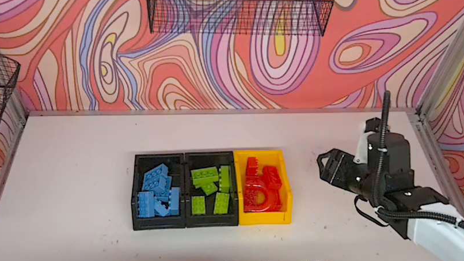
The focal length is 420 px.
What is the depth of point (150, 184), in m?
1.037
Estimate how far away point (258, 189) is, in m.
1.011
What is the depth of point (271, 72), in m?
1.190
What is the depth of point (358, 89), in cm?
124.9
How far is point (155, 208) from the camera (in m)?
0.992
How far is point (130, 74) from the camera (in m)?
1.187
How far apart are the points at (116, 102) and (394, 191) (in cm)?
83.4
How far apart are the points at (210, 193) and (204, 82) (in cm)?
34.6
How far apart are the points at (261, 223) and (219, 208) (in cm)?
10.4
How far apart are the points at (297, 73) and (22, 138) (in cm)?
80.1
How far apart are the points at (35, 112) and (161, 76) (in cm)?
40.5
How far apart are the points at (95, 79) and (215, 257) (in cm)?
60.3
